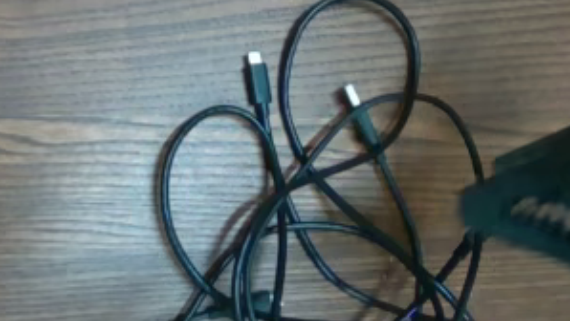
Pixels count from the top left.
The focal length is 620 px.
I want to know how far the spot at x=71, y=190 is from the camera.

The range from the camera to the spot at x=71, y=190 is 31.2 cm.

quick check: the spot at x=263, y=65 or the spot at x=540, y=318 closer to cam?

Comparing how far the spot at x=263, y=65 and the spot at x=540, y=318 are from the camera, the nearer is the spot at x=263, y=65.

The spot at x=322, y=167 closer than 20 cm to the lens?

No.

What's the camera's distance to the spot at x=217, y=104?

Looking through the camera, the spot at x=217, y=104 is about 34.4 cm away.

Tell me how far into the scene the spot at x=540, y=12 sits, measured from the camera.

The camera sees the spot at x=540, y=12 at a depth of 42.8 cm.

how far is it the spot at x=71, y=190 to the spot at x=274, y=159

The spot at x=71, y=190 and the spot at x=274, y=159 sit about 10.9 cm from each other.

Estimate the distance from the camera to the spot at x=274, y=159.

The estimated depth of the spot at x=274, y=159 from the camera is 34.6 cm.

